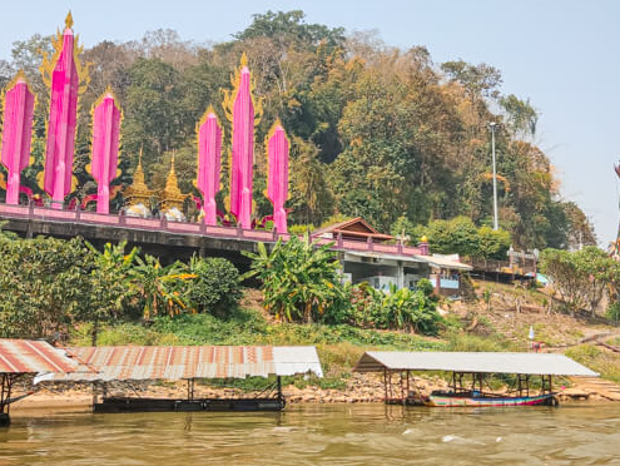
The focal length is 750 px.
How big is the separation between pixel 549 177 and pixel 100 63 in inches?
1439

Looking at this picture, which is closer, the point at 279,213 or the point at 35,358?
the point at 35,358

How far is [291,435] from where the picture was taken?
17.3m

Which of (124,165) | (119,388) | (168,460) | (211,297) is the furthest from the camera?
(124,165)

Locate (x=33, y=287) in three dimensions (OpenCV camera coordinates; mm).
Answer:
(-8645, 1678, 23762)

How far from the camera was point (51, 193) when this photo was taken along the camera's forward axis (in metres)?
32.6

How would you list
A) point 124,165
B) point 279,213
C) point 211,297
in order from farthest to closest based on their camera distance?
point 124,165
point 279,213
point 211,297

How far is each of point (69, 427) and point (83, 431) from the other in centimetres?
80

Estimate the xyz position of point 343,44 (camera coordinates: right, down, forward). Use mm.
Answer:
(2880, -16037, 62502)

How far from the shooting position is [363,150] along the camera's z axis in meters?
46.1

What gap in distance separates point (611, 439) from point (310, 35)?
49.8m

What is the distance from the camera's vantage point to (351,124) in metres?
47.9

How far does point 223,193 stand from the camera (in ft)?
149

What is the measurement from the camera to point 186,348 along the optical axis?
21116 millimetres

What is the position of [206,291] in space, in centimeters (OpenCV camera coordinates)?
(-391, 217, 2844)

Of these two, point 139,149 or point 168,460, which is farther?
point 139,149

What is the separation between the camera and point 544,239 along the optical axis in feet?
174

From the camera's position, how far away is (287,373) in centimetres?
1961

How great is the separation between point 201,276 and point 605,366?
56.1 ft

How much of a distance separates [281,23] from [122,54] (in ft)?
43.9

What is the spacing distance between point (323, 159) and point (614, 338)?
2547 centimetres

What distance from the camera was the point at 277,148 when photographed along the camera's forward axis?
121 ft

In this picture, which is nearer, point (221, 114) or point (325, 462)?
point (325, 462)
